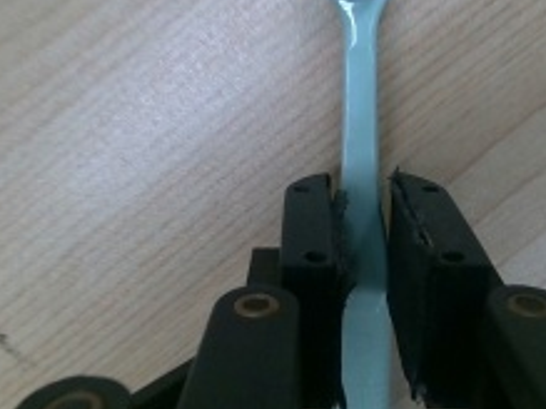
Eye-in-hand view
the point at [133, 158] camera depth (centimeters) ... 12
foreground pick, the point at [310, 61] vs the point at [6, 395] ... point at [310, 61]
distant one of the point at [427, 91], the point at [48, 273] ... point at [48, 273]
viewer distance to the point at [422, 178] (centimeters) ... 11
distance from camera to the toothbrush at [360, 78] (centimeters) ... 10
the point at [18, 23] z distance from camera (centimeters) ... 11
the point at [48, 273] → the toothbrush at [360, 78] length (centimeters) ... 8
